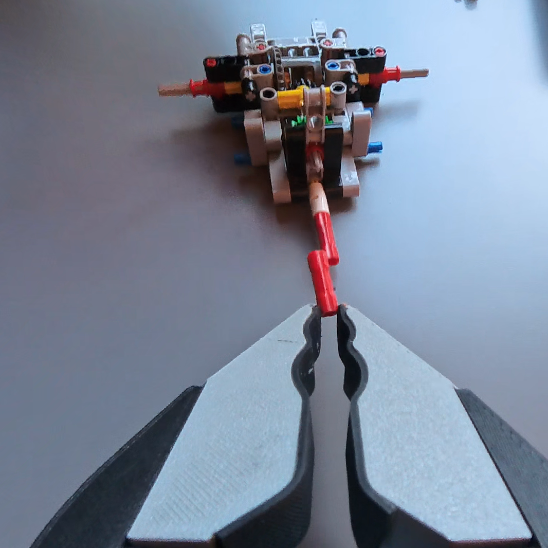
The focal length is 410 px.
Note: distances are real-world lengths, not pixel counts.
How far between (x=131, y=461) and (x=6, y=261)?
0.165 m

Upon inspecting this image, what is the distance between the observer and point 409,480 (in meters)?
0.065

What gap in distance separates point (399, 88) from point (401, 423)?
21.1 cm

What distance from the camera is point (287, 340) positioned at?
0.112 meters

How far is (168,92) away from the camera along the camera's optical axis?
0.230 m

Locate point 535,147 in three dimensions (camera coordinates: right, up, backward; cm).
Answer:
(13.3, 6.2, -20.7)

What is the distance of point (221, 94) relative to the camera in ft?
0.730

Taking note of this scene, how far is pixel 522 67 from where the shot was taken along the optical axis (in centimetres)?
23.7

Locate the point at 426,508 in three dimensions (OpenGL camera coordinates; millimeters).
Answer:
(25, -39, -60)

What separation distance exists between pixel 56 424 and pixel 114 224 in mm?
93

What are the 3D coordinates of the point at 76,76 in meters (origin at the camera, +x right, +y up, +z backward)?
(-0.105, 0.103, -0.270)

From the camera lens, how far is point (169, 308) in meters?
0.186

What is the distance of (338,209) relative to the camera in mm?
202

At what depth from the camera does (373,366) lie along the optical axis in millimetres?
98

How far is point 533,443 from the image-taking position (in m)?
0.134
